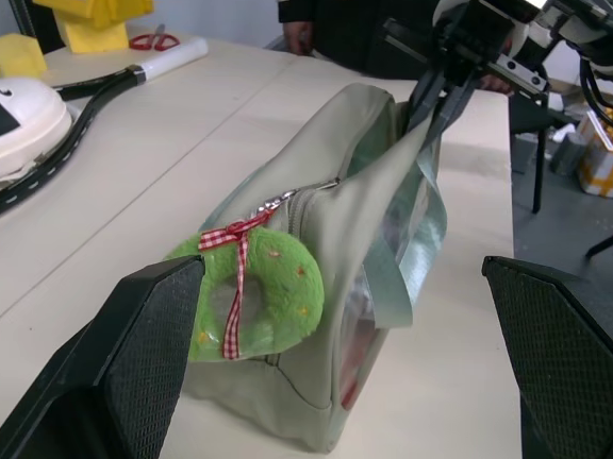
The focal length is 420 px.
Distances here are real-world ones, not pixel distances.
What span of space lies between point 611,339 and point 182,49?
0.794 meters

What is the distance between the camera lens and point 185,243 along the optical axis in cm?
18.9

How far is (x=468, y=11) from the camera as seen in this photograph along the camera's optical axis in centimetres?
27.0

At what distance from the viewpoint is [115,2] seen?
0.715 metres

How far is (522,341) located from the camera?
86mm

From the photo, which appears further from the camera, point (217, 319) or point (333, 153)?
point (333, 153)

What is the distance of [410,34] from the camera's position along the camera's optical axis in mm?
292

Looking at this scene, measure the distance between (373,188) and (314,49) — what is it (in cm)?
75.3

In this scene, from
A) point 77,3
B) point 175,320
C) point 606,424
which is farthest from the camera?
point 77,3

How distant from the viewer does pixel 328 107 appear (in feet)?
0.846

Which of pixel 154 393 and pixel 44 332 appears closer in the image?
pixel 154 393

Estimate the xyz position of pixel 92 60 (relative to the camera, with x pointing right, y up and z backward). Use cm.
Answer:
(-37.3, 29.5, -72.8)

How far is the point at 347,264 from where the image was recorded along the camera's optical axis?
0.184 metres

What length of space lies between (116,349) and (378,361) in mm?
260

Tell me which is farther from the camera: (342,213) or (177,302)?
(342,213)

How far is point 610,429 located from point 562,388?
11 mm

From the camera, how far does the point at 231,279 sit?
0.179 m

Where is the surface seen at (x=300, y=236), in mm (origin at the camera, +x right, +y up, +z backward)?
(-3, -4, -192)

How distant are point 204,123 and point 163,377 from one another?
0.537 metres

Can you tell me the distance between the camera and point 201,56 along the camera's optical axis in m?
0.773

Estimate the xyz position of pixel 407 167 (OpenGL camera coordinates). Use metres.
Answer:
(0.054, 0.033, -0.225)

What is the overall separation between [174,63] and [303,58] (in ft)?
0.842

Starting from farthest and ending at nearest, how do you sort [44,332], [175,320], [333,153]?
1. [44,332]
2. [333,153]
3. [175,320]
